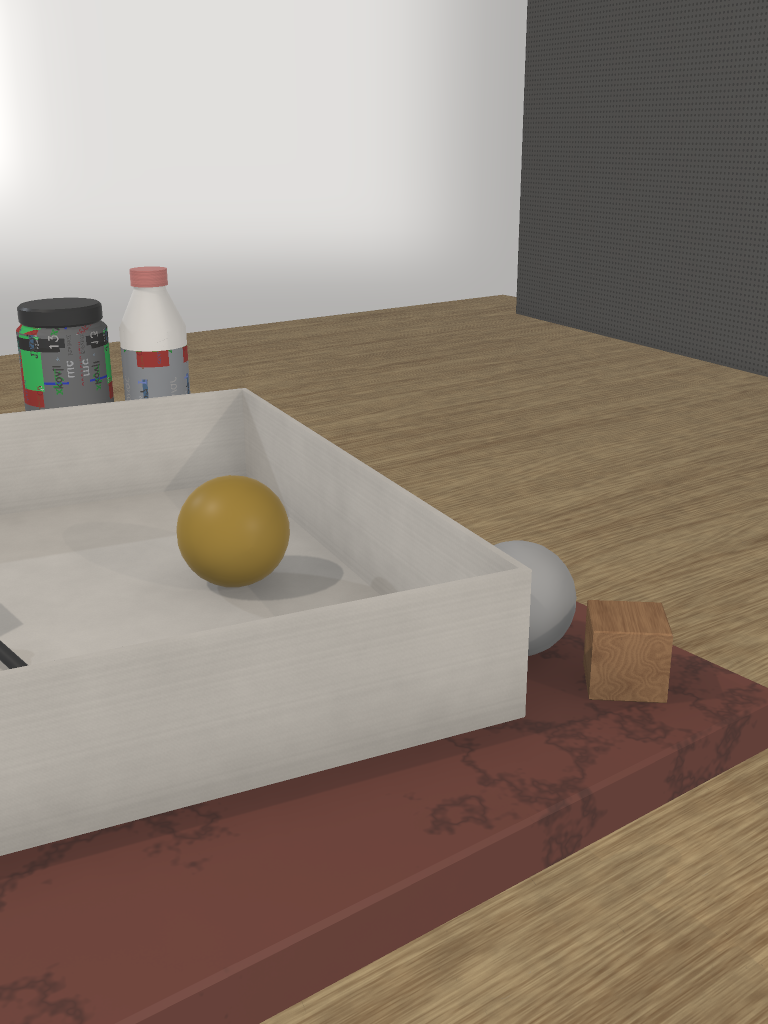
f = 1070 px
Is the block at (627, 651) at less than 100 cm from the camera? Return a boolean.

True

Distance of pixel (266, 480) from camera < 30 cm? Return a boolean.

False

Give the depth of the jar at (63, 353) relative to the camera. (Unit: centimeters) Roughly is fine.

86

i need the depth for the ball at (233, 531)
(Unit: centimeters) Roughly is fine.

61

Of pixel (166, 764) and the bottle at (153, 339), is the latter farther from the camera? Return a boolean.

True

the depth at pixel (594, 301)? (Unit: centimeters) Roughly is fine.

547

